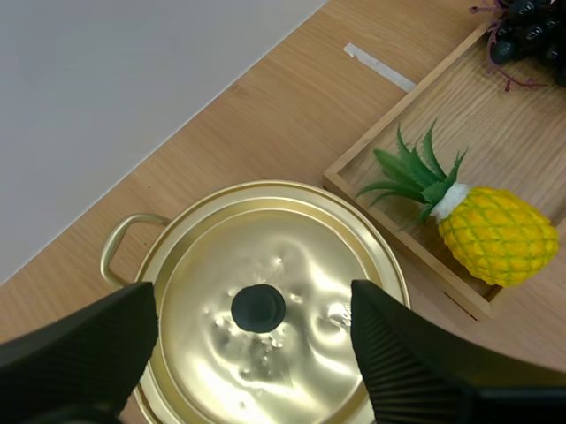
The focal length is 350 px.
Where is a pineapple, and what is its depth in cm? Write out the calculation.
Pixel: (498, 236)
Edges: (382, 150), (546, 264)
Span in the image = √((546 − 382)² + (264 − 150)²) = 200 px
True span ≈ 12.4 cm
Depth = focal length × true span ÷ span in the image = 350 × 12.4 ÷ 200 = 21.7 cm
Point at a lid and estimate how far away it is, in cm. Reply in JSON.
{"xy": [252, 269], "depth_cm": 21.3}
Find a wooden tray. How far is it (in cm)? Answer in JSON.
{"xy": [511, 132], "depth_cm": 29.1}
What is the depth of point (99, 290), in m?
0.299
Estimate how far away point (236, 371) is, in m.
0.196
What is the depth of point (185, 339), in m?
0.208
